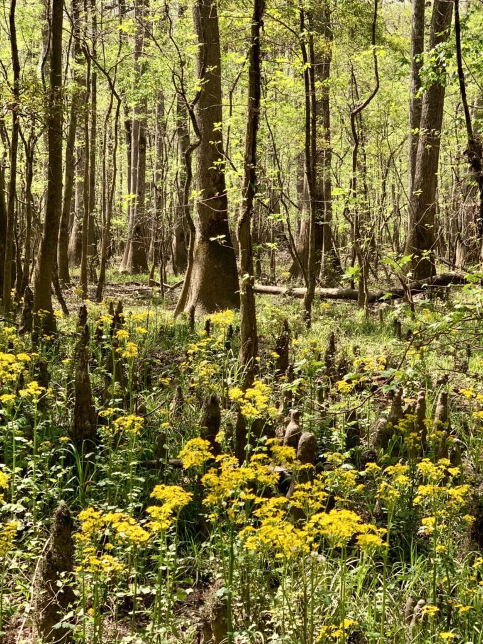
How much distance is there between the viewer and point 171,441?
4.70 meters

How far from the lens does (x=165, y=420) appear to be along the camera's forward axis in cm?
465

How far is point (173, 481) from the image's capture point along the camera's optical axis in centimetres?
403

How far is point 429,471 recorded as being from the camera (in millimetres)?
3064

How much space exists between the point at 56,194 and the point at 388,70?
16350mm

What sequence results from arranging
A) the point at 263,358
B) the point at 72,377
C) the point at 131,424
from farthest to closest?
the point at 263,358 > the point at 72,377 > the point at 131,424

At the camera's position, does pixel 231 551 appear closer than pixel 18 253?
Yes

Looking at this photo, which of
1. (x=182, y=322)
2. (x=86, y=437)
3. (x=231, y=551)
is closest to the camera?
(x=231, y=551)

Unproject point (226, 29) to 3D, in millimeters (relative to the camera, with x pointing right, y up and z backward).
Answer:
(-291, 5766, -10922)

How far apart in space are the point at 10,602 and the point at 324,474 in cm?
189

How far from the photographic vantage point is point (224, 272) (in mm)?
10008

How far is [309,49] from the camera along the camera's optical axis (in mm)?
9070

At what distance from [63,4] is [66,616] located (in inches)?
313

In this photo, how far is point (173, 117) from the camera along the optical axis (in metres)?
17.3

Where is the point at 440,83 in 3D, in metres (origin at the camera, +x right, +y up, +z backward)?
(2.94, 3.53, -8.20)

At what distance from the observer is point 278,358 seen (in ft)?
20.5

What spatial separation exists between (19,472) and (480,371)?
16.8 ft

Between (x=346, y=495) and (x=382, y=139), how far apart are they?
16.3 meters

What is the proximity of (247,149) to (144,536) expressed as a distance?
4.42 m

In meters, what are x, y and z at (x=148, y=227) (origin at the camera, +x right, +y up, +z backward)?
(-3.85, 3.88, -22.86)

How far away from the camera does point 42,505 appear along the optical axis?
360 cm

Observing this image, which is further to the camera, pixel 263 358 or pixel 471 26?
pixel 471 26

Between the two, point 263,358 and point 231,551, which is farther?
point 263,358
